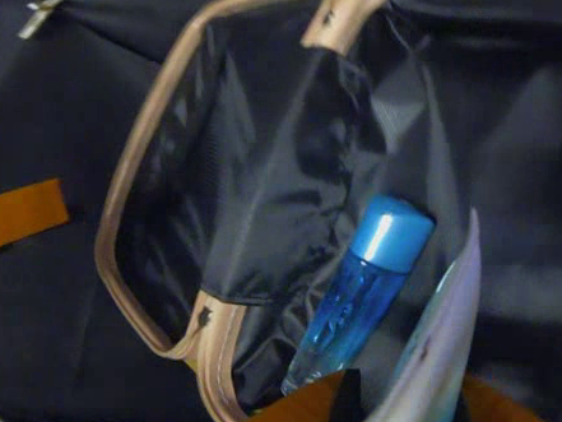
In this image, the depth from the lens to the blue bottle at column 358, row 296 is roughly 20.6 cm.
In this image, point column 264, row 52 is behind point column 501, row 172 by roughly 10.1 cm.
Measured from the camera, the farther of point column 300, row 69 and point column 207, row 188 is point column 207, row 188.
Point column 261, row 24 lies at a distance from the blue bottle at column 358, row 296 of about 26.0 cm.
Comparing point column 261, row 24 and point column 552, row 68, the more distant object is point column 261, row 24.
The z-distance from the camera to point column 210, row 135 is 32.5 cm.
